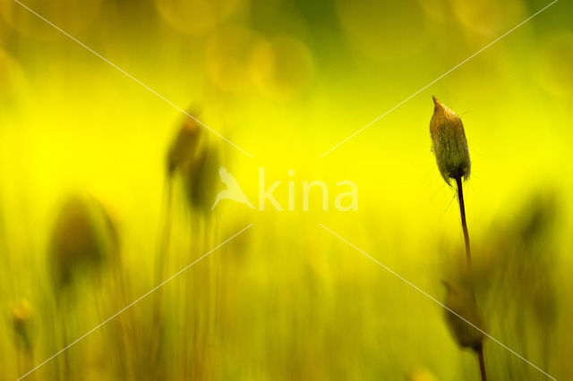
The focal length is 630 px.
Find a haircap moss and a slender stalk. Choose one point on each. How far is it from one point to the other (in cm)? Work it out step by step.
Haircap moss: at (448, 143), depth ~ 4.8 cm
Slender stalk: at (161, 275), depth ~ 5.5 cm
Gap across the image ~ 2.6 cm
Depth gap = 5.5 - 4.8 = 0.7 cm
Straight-line distance = sqrt(gap across the image**2 + depth gap**2) = sqrt(2.6**2 + 0.7**2) = 2.7 cm
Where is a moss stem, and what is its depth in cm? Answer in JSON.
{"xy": [464, 219], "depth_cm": 4.7}
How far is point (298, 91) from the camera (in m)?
0.055
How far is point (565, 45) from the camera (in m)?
0.054
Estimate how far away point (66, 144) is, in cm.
5.6
